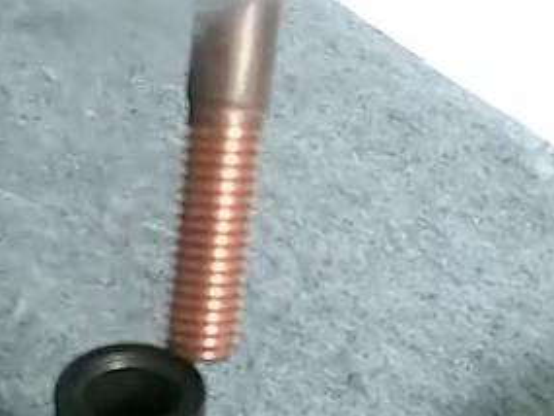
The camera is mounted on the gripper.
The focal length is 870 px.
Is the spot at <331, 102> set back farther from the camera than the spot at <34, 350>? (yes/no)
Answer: yes
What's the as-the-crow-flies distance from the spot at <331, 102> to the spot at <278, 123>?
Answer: 35 mm
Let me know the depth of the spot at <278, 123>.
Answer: 340 mm
